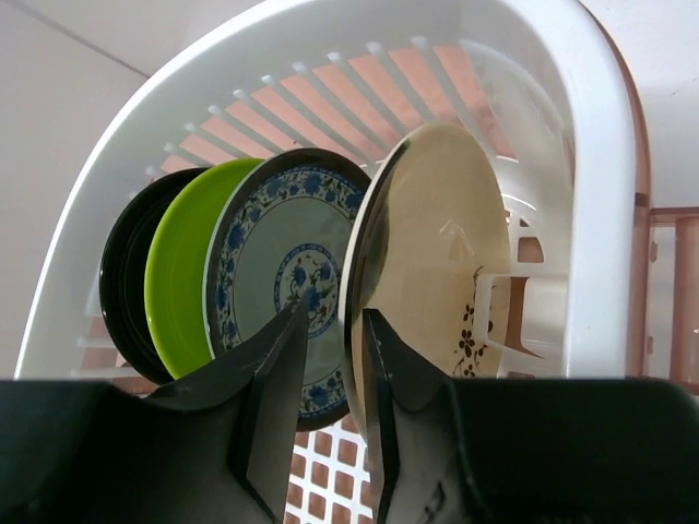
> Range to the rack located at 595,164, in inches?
3.8 inches
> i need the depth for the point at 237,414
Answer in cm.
6.7 centimeters
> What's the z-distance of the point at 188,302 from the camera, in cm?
22.0 centimeters
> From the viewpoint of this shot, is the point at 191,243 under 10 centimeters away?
no
